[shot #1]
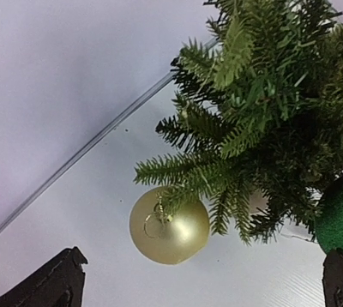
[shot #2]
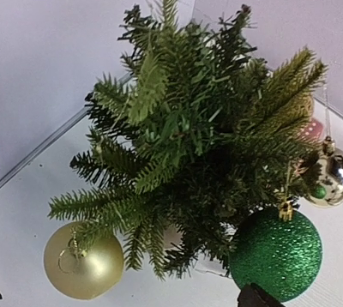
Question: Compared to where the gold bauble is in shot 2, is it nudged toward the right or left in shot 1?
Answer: right

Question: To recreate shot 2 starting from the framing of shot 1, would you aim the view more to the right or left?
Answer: right

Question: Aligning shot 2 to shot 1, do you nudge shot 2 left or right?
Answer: right

